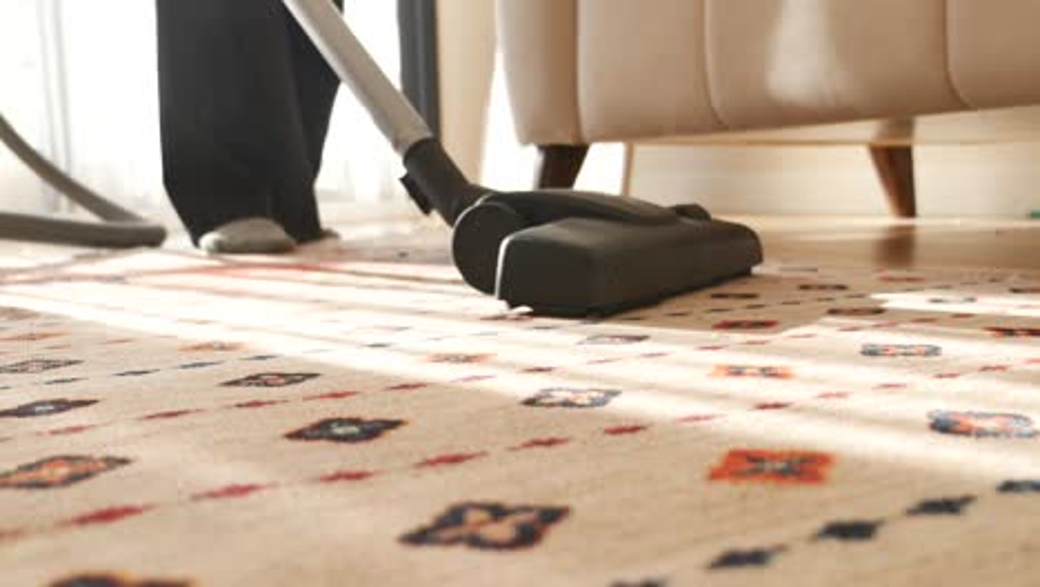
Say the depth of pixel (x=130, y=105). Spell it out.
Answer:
Two hundred ninety-seven centimetres
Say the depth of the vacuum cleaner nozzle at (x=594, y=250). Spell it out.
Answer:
One hundred sixty-one centimetres
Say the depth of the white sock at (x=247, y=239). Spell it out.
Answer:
Two hundred forty-four centimetres
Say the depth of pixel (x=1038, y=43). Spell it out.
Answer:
One hundred ninety centimetres
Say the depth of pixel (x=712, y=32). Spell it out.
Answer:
Two hundred twenty-one centimetres
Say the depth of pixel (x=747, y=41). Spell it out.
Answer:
Two hundred seventeen centimetres
